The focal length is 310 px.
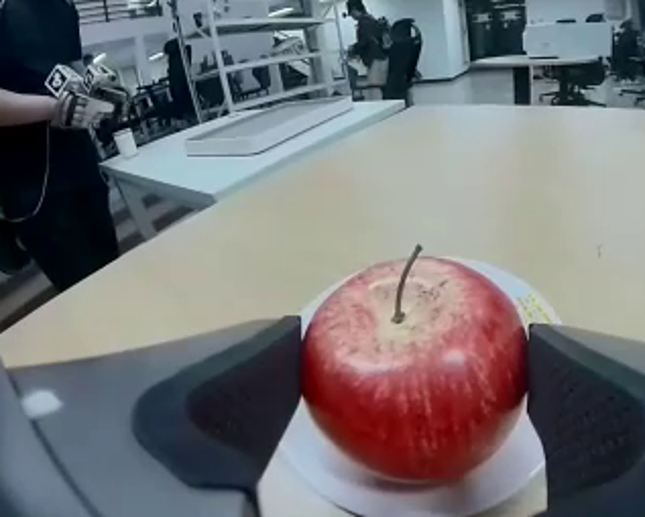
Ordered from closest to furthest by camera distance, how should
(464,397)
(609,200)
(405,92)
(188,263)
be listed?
1. (464,397)
2. (609,200)
3. (188,263)
4. (405,92)

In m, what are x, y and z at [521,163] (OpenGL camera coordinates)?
(0.233, 0.104, -0.298)

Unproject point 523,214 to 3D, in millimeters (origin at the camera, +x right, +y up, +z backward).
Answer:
(172, 31, -227)

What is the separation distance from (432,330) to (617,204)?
25.7 centimetres

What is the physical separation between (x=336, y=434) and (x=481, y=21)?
19.282ft

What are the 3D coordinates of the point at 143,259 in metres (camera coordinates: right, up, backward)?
(-0.198, -0.008, -0.345)

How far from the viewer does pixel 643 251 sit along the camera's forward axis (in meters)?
0.145

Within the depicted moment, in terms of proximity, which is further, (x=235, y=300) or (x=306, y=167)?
(x=306, y=167)

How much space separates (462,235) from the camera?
9.15 inches

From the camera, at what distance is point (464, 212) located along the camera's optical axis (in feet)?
0.841

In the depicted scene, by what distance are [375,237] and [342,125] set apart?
0.439 meters

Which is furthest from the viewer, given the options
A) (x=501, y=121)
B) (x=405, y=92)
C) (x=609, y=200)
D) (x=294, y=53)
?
(x=294, y=53)

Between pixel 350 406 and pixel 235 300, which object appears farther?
pixel 235 300

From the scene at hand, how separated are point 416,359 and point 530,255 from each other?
6.55 inches

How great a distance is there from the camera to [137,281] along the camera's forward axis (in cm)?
31.0

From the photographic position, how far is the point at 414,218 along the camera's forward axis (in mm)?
272

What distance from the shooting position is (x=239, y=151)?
1.884 ft

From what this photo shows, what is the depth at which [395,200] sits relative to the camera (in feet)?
1.019

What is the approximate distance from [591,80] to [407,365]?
3705 millimetres

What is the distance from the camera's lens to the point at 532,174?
0.898 feet

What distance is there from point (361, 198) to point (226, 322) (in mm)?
185

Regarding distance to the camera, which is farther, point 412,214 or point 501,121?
point 501,121

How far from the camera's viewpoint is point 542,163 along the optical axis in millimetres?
284
